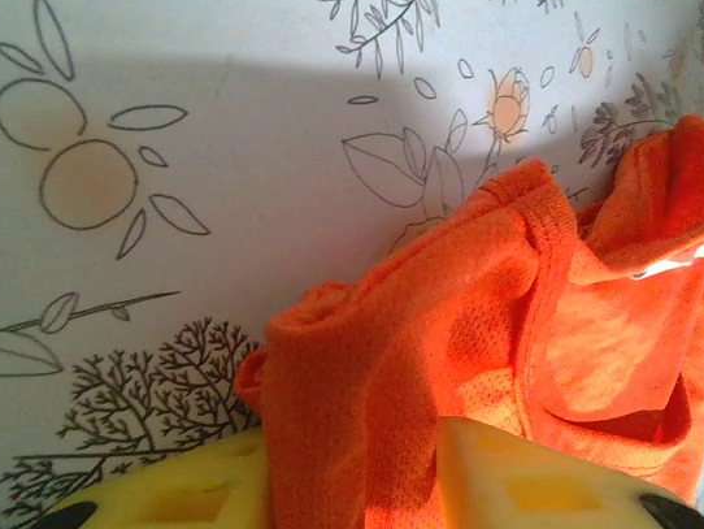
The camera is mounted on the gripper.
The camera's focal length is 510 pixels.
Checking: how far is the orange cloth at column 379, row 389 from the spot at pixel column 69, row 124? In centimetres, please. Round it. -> 6
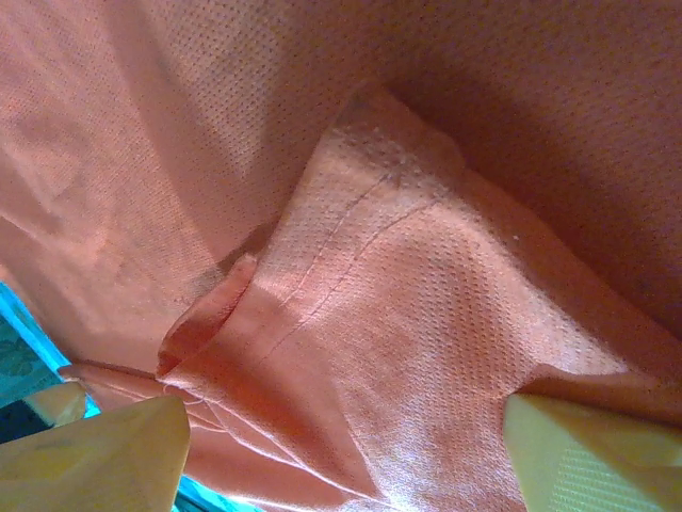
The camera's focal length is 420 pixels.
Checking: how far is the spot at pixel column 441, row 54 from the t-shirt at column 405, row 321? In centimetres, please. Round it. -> 5
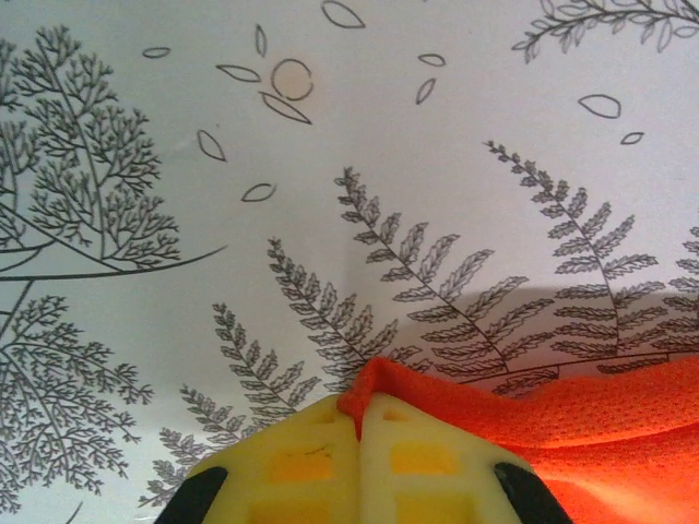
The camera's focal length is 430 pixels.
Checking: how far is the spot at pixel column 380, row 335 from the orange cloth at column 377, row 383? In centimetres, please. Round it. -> 1
